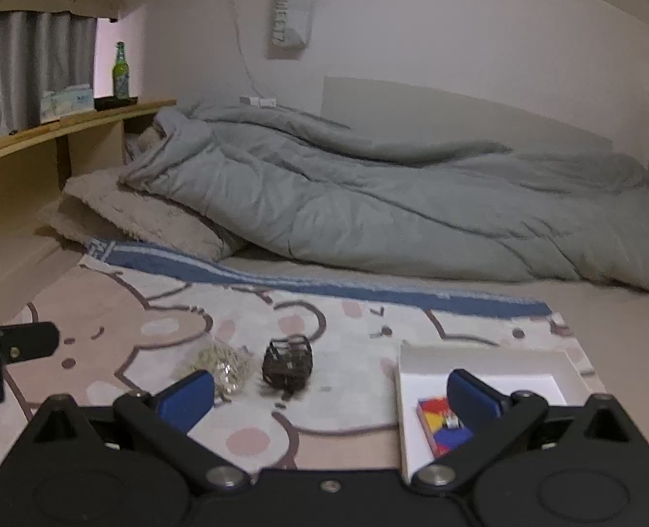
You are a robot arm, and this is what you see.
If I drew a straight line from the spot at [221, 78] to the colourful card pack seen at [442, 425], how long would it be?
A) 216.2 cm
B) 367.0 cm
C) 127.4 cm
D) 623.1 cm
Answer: C)
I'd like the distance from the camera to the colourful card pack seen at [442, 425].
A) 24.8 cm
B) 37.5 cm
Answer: B)
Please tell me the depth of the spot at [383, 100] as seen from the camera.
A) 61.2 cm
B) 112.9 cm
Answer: B)
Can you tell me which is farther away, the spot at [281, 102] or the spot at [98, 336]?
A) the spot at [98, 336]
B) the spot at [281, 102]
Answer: B)
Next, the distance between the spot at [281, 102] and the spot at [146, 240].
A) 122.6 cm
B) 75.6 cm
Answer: B)
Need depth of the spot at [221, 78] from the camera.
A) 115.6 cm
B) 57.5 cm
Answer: A)
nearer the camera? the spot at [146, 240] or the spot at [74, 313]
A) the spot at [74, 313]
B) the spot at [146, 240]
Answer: A)
